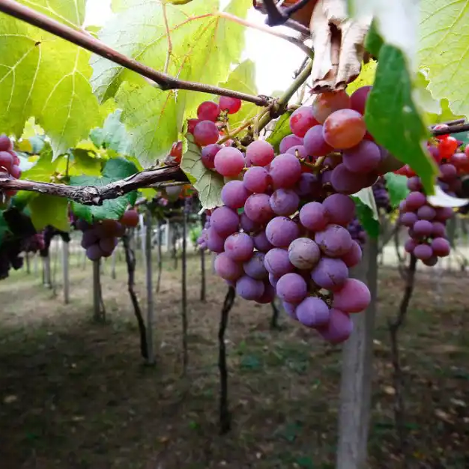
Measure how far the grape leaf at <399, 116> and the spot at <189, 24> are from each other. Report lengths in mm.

Around 286 mm.

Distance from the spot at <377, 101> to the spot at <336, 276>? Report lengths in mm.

About 168 mm, straight-line.

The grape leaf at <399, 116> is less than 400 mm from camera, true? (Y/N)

Y.

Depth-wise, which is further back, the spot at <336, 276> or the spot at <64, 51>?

The farther one is the spot at <64, 51>.

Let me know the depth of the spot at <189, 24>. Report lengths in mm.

Estimated at 467 mm.

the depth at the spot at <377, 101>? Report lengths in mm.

Around 251 mm.

